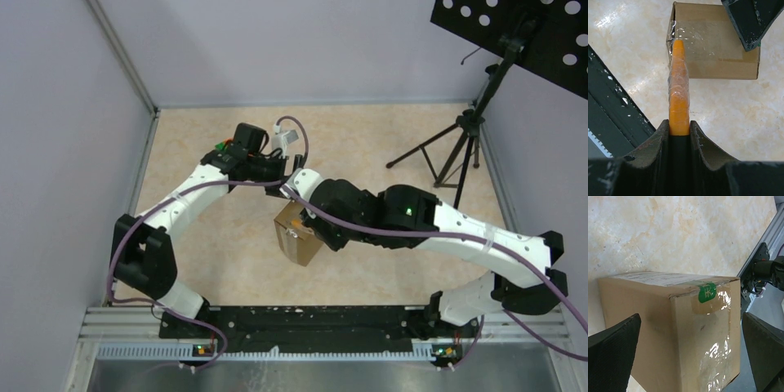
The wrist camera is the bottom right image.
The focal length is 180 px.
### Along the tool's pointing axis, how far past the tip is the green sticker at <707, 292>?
15mm

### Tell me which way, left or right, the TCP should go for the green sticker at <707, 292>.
Right

